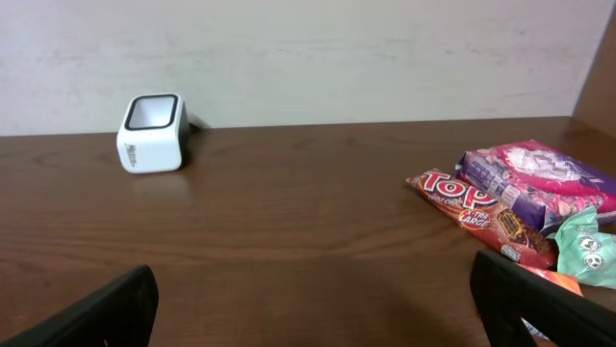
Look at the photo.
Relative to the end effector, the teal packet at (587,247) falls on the right.
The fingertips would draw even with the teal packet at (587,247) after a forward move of 14.7 cm.
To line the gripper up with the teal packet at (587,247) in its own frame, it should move 24.4 cm right and 10.0 cm down.
